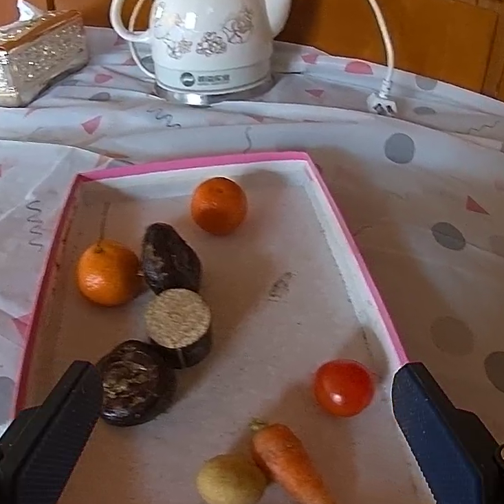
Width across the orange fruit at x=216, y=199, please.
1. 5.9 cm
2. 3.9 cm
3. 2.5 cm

2

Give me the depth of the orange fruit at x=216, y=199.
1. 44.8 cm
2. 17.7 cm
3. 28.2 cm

3

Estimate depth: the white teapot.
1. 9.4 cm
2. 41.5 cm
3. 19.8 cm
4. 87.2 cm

2

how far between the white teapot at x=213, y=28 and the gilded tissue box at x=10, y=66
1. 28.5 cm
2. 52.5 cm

1

